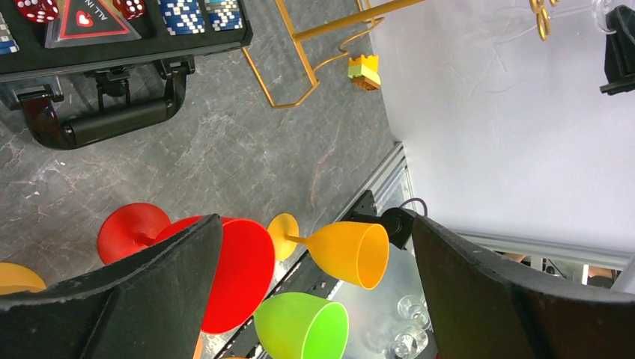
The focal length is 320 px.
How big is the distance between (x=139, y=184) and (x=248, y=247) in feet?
0.52

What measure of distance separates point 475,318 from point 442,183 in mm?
819

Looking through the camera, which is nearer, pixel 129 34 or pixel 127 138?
pixel 129 34

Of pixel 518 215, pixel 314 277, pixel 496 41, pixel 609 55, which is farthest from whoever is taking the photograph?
pixel 518 215

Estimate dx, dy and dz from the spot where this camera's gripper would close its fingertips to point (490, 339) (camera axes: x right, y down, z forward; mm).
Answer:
(44, 22, -69)

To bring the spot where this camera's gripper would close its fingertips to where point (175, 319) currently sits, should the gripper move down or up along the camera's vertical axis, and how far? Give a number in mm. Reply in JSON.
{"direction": "down", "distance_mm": 24}

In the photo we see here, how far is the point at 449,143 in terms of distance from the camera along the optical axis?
2.588 feet

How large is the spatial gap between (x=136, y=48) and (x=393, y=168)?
644 mm

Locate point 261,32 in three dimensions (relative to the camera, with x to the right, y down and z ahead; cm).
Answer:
(-8.8, -21.4, 46.5)

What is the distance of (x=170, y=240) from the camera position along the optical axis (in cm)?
10.9

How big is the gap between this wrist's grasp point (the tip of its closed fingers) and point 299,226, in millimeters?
408

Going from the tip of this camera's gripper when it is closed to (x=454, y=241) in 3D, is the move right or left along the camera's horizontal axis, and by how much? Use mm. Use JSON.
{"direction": "right", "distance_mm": 46}

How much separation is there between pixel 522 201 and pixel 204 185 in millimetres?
724

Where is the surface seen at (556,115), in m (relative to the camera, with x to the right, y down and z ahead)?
(0.465, -0.129, 0.636)

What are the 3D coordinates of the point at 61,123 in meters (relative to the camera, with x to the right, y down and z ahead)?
(-0.222, -0.049, 0.272)

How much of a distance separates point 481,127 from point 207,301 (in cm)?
74.3

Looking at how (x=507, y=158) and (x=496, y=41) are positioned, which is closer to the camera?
(x=496, y=41)

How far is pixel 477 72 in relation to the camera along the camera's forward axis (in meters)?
0.67

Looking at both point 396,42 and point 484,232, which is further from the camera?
point 484,232

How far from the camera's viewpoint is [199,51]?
0.33 meters

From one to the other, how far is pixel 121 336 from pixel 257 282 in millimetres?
206

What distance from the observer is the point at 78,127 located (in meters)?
0.28

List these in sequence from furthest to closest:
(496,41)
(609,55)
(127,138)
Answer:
(496,41)
(609,55)
(127,138)

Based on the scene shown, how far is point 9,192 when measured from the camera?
262 mm

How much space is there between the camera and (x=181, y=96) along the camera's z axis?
349 millimetres

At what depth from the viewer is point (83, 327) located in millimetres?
61

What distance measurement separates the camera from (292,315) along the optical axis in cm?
33.3
